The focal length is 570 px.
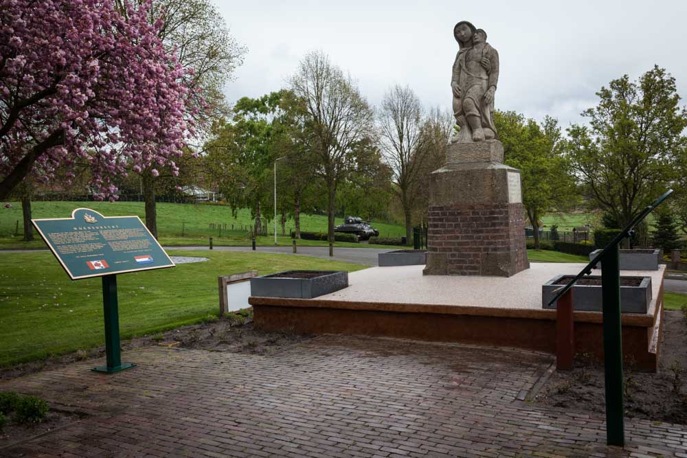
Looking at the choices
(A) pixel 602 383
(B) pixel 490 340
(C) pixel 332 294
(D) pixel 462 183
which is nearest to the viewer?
(A) pixel 602 383

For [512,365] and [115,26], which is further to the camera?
[115,26]

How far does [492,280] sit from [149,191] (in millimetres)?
17574

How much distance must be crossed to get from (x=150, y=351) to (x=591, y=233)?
156ft

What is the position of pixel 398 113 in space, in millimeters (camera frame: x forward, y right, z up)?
(45344, 4375, 9130)

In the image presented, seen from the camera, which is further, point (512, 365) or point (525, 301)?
point (525, 301)

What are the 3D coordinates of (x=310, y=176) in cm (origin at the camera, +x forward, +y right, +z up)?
(4209, -245, 383)

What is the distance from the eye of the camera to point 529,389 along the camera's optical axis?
575 centimetres

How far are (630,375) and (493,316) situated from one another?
1.81 m

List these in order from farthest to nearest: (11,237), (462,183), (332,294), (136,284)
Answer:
(11,237)
(136,284)
(462,183)
(332,294)

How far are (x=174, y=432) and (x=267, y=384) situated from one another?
152cm

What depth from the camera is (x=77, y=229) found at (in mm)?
6699

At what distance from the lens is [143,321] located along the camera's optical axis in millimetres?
10375

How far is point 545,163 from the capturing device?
38906 millimetres

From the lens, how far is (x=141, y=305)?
12531mm

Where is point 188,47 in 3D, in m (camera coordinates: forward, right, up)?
(23.91, -6.46, 7.59)

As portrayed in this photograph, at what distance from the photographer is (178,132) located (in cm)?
1280

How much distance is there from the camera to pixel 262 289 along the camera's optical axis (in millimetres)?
9102

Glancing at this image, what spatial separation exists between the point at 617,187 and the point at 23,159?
28.2m

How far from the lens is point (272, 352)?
7684mm

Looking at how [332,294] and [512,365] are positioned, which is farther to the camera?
[332,294]

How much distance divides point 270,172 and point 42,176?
35294 mm

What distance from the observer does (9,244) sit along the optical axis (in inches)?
1289
